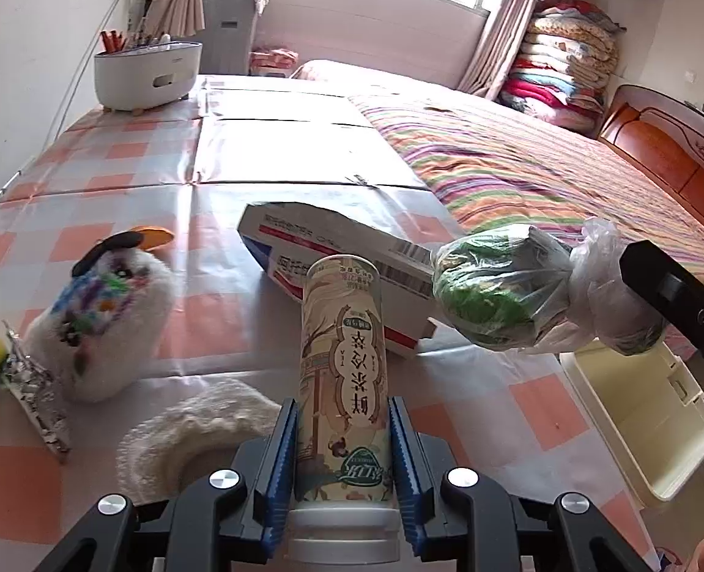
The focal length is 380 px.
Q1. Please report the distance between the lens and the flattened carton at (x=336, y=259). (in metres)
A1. 0.135 m

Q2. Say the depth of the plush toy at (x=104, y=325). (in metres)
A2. 0.160 m

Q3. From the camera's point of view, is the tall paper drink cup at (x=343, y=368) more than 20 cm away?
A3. nope

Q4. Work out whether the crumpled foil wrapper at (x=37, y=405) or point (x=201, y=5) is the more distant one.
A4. point (x=201, y=5)

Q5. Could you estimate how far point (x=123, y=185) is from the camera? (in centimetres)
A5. 34.8 cm

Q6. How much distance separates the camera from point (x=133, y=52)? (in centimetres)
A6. 47.5 cm

